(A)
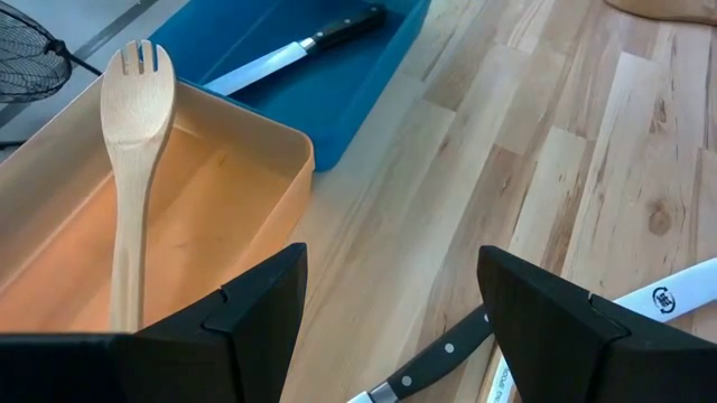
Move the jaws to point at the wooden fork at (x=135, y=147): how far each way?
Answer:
Roughly 6.8 inches to the left and 0.2 inches up.
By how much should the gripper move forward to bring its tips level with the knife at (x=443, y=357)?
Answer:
3.8 inches from the fingertips.
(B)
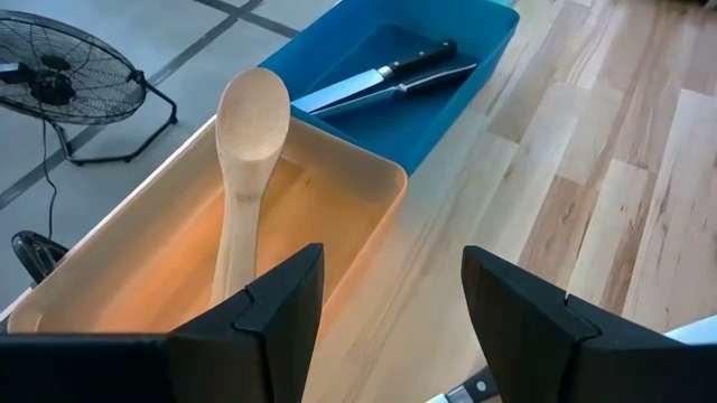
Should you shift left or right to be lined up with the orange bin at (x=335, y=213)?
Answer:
I'd say left.
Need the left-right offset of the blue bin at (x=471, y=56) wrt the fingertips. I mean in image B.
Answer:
It's 5.1 inches to the right.
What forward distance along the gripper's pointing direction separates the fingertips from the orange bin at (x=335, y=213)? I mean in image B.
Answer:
About 9.3 inches along the axis.
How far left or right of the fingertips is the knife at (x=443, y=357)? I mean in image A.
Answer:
1.7 inches to the right, approximately.
